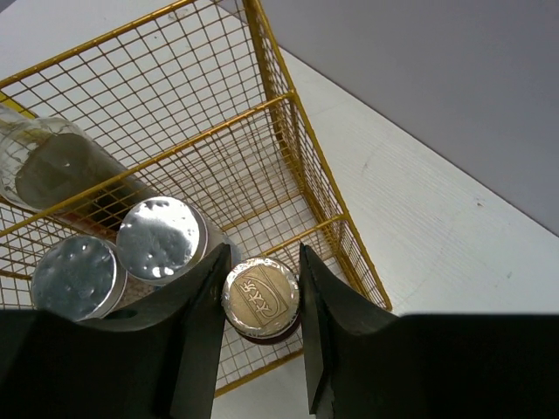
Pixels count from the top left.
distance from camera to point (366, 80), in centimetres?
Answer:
40.4 cm
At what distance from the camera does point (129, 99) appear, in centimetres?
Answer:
48.7 cm
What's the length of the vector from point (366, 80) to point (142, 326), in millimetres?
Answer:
406 mm
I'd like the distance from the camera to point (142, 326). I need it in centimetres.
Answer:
6.2 cm
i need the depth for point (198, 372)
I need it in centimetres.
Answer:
9.2 cm
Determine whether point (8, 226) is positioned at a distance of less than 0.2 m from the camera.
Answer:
No
